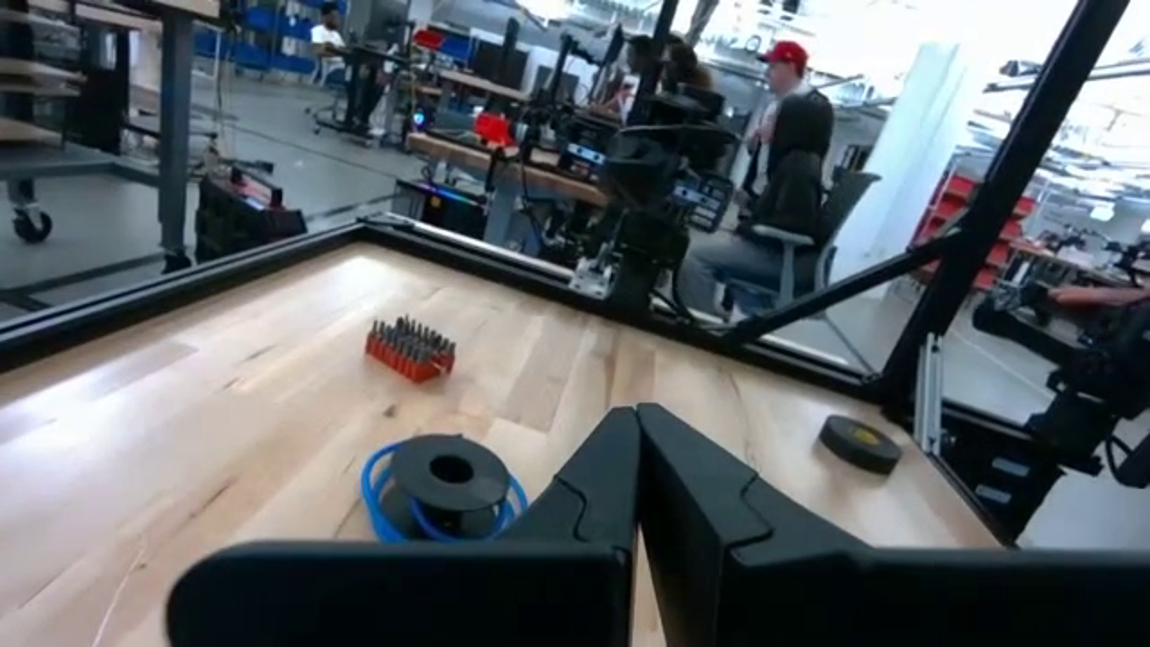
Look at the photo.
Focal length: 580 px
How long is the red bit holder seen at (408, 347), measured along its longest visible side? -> Approximately 7.3 cm
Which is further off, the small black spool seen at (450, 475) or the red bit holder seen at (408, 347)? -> The red bit holder
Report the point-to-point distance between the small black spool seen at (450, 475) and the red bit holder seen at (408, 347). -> Approximately 16.6 cm
